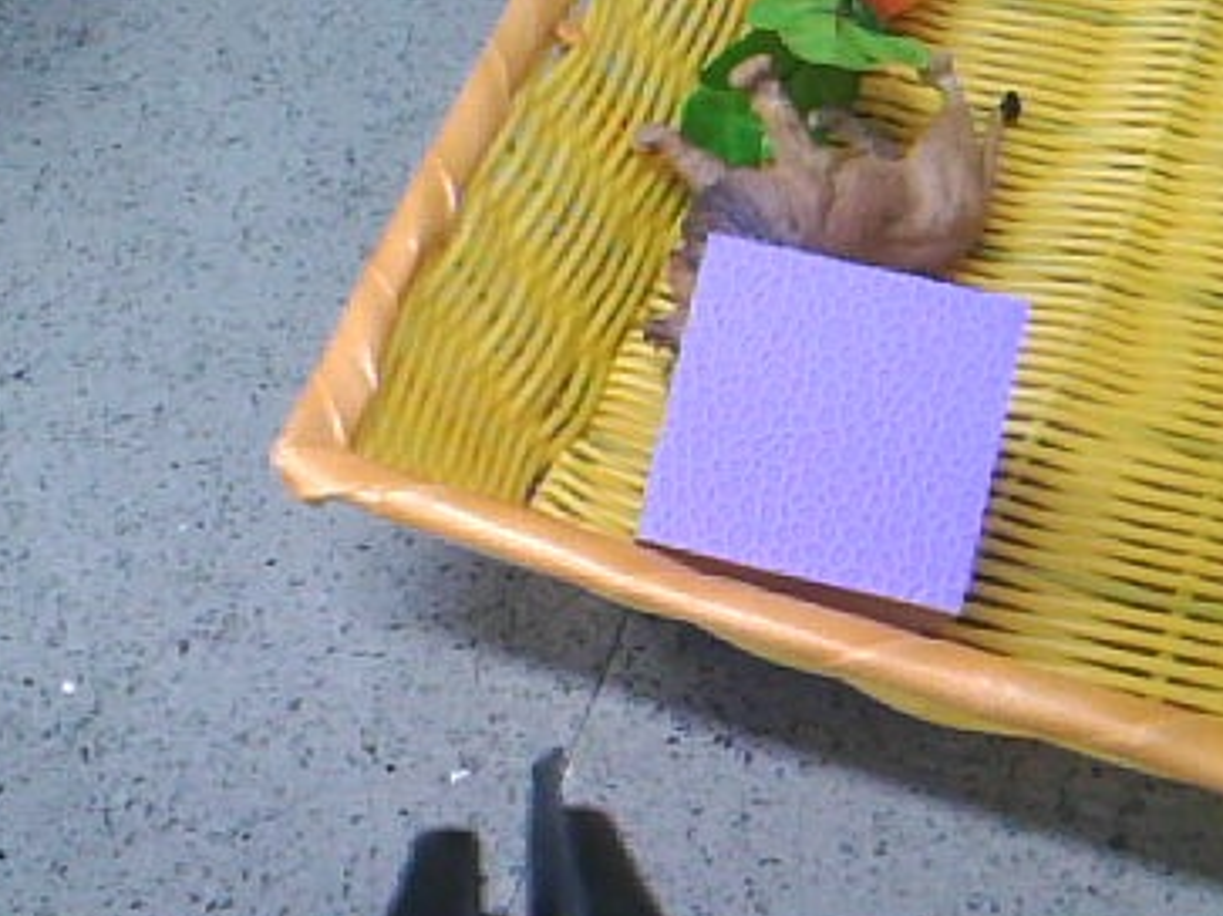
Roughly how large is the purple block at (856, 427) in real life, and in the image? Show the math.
Physical size ~ 5.8 cm
Edges: (676, 387), (995, 458)
Apparent size = sqrt((995 - 676)**2 + (458 - 387)**2) = 327 px
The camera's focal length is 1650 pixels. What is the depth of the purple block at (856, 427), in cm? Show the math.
Depth = focal length * physical size / apparent size = 1650 * 5.8 / 327 = 29.3 cm
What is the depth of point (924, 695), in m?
0.281
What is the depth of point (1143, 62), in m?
0.445
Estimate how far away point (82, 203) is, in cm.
44.5
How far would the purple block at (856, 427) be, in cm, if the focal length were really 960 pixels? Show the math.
Depth = focal length * physical size / apparent size = 960 * 5.8 / 327 = 17.0 cm
